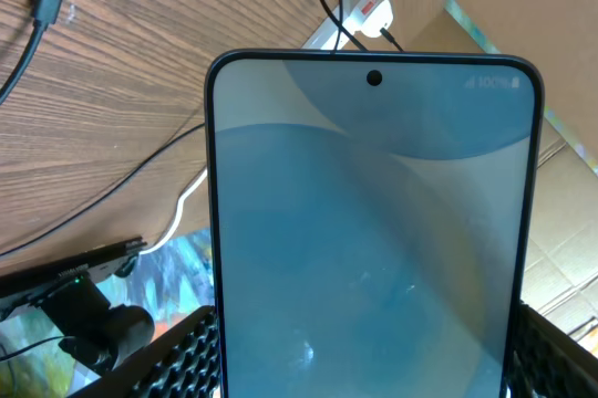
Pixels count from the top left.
Operator: What's the along-axis gap between the gripper tips and the phone at (373, 145)?
Robot: 0.6 cm
Operator: End effector frame, image vertical: up or down toward the phone at (373, 145)?
Robot: Up
Operator: Tell me the sideways distance I'd have to cover to line up with the phone at (373, 145).
Robot: Right 0.5 cm
